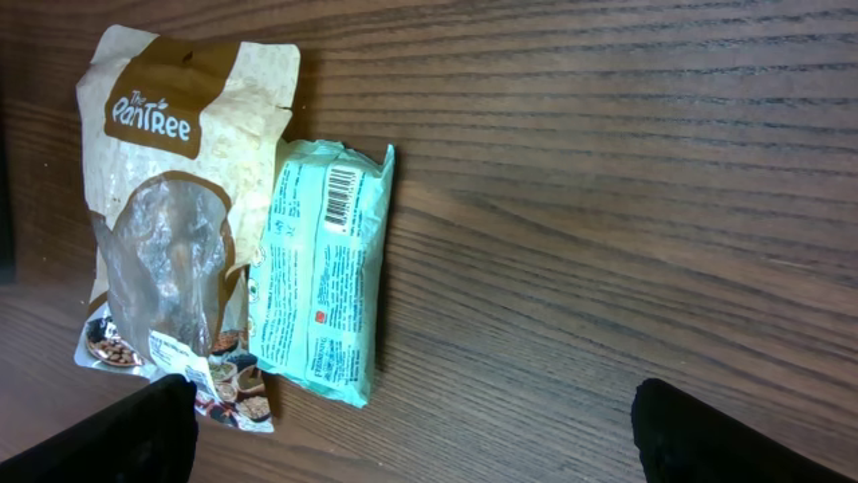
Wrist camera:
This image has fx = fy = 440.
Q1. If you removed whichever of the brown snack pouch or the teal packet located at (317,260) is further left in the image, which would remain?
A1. The teal packet.

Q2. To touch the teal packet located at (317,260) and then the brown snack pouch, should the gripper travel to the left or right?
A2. Left.

